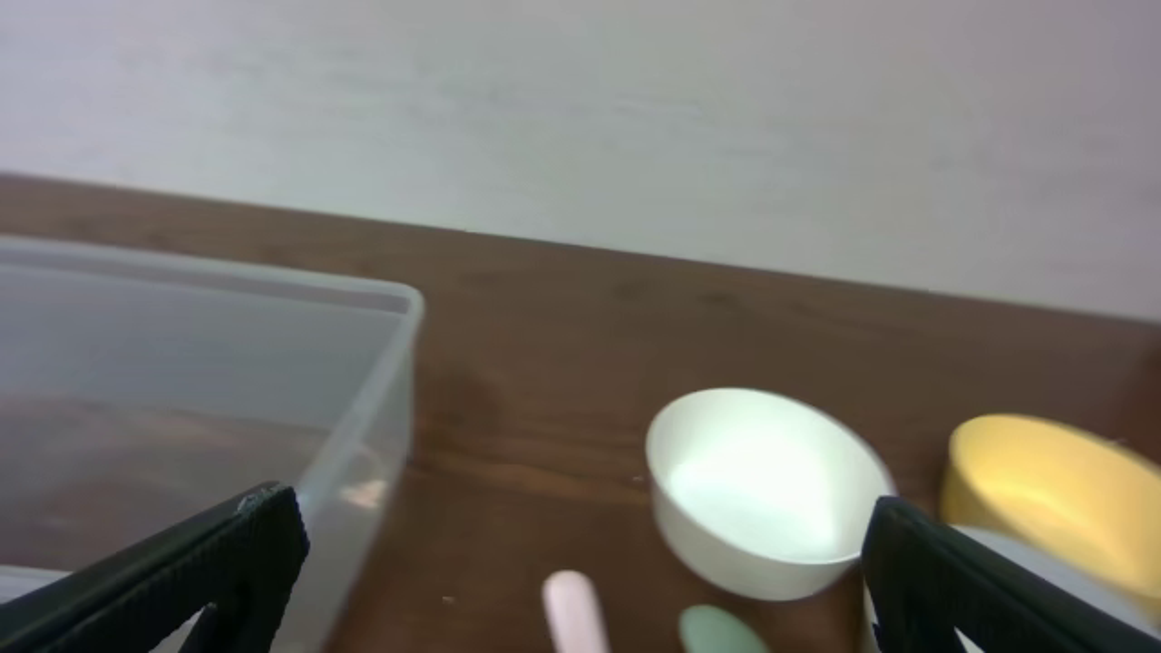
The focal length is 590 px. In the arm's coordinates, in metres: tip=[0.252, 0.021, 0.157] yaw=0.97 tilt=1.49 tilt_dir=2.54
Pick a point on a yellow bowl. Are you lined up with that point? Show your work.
Yellow bowl: pixel (1045, 483)
Going straight down, the gripper lands: below the image
Gap right in the image ≈ 0.282 m
Gap up in the image ≈ 0.193 m
Image right, in the arm's axes = (cos(yaw), sin(yaw)) = (cos(0.97), sin(0.97)) = (0.565, 0.825)
Image up, in the arm's axes = (-sin(yaw), cos(yaw)) = (-0.825, 0.565)
Move = gap right × image right + gap up × image up = 0.282 × (0.565, 0.825) + 0.193 × (-0.825, 0.565) = (0.000, 0.342) m
Target = tip + move = (0.252, 0.021) + (0.000, 0.342) = (0.252, 0.363) m
Length of the move = √(0.000² + 0.342²) = 0.342 m
Lined up (within 0.02 m)? 0.342 ≥ 0.02, so no
